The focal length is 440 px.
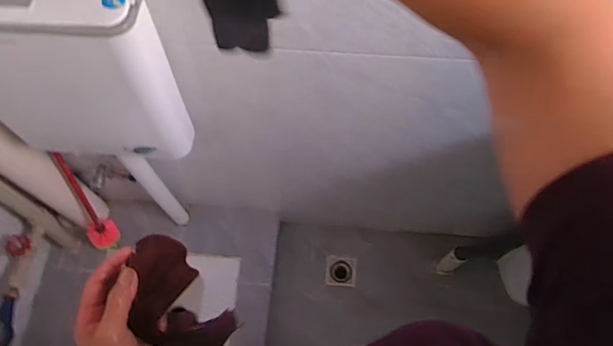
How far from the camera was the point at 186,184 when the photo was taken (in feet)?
4.984

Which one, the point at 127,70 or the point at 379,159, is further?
the point at 379,159

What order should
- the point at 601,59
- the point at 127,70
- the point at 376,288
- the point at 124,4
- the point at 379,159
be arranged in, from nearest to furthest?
the point at 601,59
the point at 124,4
the point at 127,70
the point at 379,159
the point at 376,288

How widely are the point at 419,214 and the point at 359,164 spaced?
1.018 feet

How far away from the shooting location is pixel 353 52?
2.581 ft

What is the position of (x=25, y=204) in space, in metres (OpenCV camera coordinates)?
(-0.779, 0.087, 1.234)

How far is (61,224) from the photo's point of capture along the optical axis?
4.760 ft

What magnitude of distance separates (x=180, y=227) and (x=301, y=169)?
1.686 feet

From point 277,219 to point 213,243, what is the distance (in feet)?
0.794

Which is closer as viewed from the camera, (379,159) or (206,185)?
(379,159)

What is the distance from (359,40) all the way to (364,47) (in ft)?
0.059

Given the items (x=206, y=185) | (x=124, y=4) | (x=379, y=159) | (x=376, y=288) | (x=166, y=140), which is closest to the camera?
(x=124, y=4)

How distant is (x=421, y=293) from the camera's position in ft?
5.473

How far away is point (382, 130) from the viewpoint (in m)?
1.025

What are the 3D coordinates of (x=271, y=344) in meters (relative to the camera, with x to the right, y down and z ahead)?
(-0.129, 0.634, 1.642)

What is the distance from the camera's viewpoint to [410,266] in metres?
1.679

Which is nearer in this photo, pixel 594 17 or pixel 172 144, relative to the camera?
pixel 594 17

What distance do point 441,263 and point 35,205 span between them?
4.391 ft

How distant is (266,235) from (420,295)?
63.4cm

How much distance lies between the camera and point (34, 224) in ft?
4.274

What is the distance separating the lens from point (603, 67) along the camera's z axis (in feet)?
0.731

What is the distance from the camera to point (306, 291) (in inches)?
65.96

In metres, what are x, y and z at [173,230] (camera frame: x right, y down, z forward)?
(-0.460, 0.199, 1.531)
